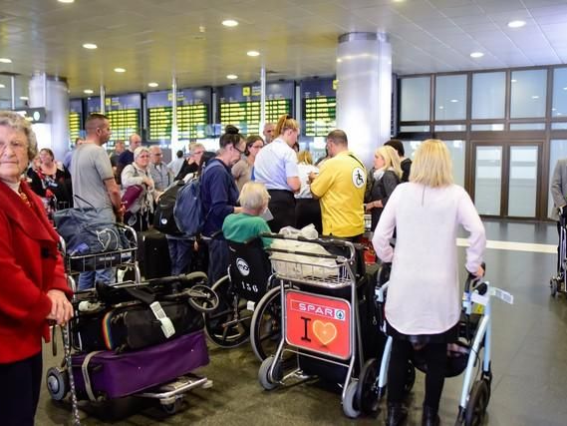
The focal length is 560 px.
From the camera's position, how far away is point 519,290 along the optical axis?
5793mm

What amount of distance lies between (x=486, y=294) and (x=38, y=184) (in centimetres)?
552

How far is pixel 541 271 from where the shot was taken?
6.71 meters

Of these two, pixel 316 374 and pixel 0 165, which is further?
pixel 316 374

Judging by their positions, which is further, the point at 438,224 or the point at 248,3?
the point at 248,3

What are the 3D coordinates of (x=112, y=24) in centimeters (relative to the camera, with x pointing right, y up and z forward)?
(-243, 267, 788)

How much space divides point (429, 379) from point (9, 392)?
5.91ft

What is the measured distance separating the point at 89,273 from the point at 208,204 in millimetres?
1043

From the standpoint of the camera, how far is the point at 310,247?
319 centimetres

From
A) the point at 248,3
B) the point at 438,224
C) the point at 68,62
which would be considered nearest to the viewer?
the point at 438,224

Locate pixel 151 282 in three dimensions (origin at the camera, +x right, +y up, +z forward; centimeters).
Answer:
(-72, -38, 306)

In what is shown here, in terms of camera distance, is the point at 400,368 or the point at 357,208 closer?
the point at 400,368

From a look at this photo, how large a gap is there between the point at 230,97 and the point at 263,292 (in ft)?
35.3

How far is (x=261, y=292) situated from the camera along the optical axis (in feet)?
11.9

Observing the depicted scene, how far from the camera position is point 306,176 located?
213 inches

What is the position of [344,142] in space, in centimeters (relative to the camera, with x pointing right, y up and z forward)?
(50, 58, 453)

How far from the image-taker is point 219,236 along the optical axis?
4.08 meters

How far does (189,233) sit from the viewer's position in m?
4.22

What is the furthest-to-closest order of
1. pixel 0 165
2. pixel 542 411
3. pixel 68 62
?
pixel 68 62 > pixel 542 411 > pixel 0 165

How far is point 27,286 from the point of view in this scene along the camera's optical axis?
1.76 metres

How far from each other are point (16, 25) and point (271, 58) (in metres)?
4.43

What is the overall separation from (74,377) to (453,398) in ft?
6.98

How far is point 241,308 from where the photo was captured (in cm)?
423
